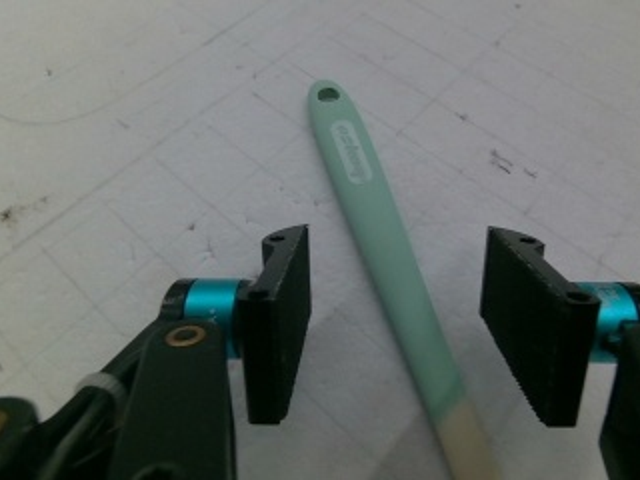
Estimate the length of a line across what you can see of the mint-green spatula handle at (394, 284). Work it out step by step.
True size ≈ 1.2 cm
Opposite edges: (377, 292), (420, 275)
Size in the image = sqrt((420 - 377)^2 + (292 - 275)^2) = 46 px
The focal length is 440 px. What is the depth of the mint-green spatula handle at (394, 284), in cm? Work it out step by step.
Distance from the camera = focal length * true size / size in the image = 440 * 1.2 / 46 = 11.5 cm
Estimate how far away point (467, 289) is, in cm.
11.8
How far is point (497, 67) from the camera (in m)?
0.160
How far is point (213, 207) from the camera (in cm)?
12.7
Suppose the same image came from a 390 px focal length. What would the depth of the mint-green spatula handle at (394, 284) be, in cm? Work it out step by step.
Distance from the camera = focal length * true size / size in the image = 390 * 1.2 / 46 = 10.2 cm
